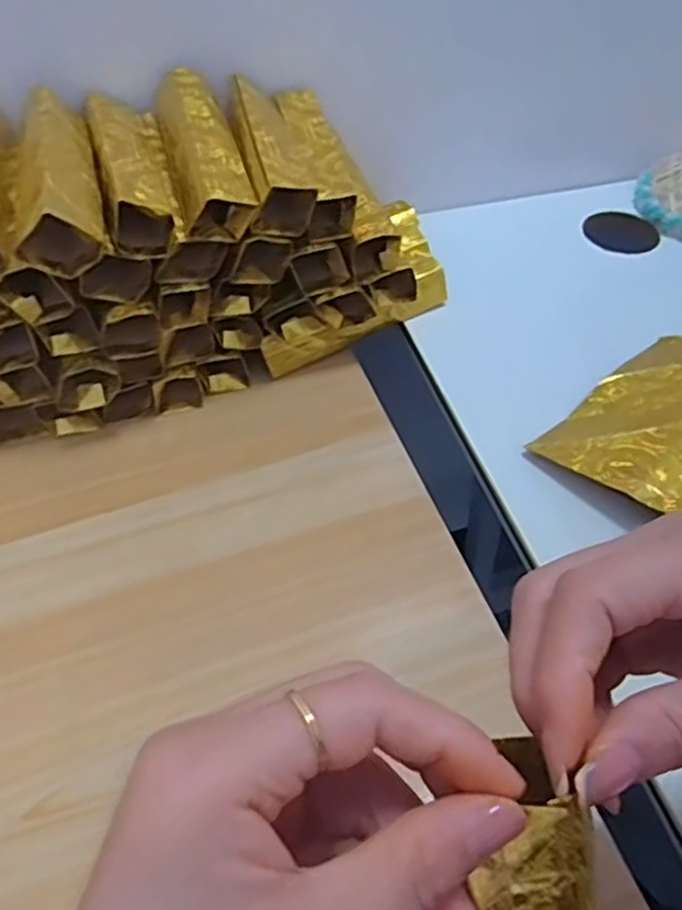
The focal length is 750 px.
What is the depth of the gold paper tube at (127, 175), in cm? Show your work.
Edge pixels: (118, 101), (151, 258)
Actual size ~ 8.9 cm
Size in pixels = sqrt((151 - 118)**2 + (258 - 101)**2) = 160 px
Distance from the camera = focal length * actual size / size in pixels = 750 * 8.9 / 160 = 41.7 cm
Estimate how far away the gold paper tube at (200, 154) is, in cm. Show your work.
Edge pixels: (182, 66), (230, 243)
Actual size ~ 10.3 cm
Size in pixels = sqrt((230 - 182)**2 + (243 - 66)**2) = 183 px
Distance from the camera = focal length * actual size / size in pixels = 750 * 10.3 / 183 = 42.2 cm
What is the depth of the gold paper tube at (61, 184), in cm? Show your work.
Edge pixels: (35, 90), (69, 279)
Actual size ~ 10.1 cm
Size in pixels = sqrt((69 - 35)**2 + (279 - 90)**2) = 192 px
Distance from the camera = focal length * actual size / size in pixels = 750 * 10.1 / 192 = 39.5 cm
